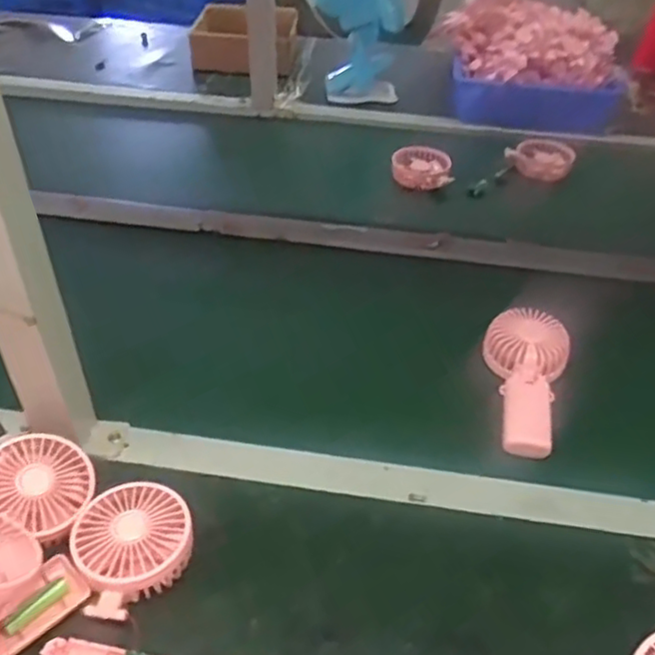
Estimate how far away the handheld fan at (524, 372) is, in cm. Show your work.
Opposite edges: (536, 309), (509, 454)
Actual span ~ 15.1 cm
Span in pixels = sqrt((536 - 509)**2 + (454 - 309)**2) = 147 px
Focal length ~ 680 px
Distance = focal length * actual span / span in pixels = 680 * 15.1 / 147 = 69.9 cm
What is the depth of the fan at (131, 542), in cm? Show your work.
Opposite edges: (124, 483), (124, 620)
Actual span ~ 10.5 cm
Span in pixels = 620 - 483 = 137 px
Distance = focal length * actual span / span in pixels = 680 * 10.5 / 137 = 52.1 cm
